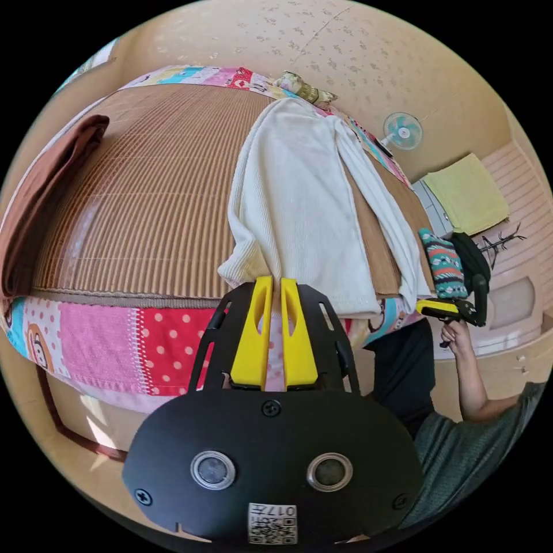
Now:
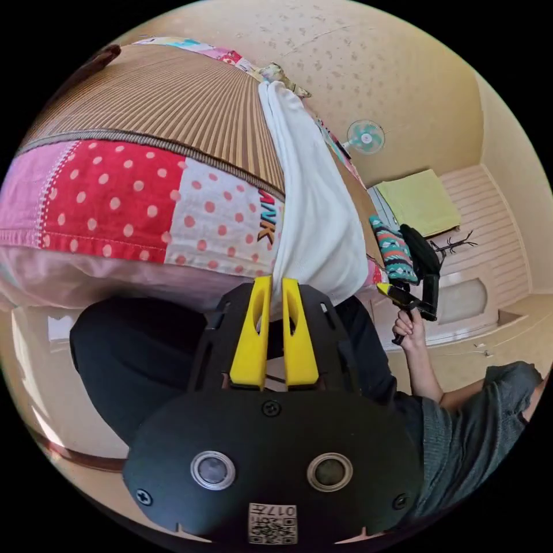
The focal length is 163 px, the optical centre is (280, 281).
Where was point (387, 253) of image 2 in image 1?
[437, 271]
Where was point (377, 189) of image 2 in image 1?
[424, 182]
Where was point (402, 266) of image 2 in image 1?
[452, 284]
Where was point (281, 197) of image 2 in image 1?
hidden
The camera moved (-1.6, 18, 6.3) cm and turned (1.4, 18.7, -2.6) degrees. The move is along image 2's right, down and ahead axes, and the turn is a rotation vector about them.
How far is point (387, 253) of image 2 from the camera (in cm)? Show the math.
In image 1: (437, 271)
Lens distortion: too large to triangulate
Depth ~ 92.5 cm
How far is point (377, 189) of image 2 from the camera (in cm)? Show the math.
In image 1: (424, 182)
Lens distortion: too large to triangulate
Depth ~ 221.0 cm
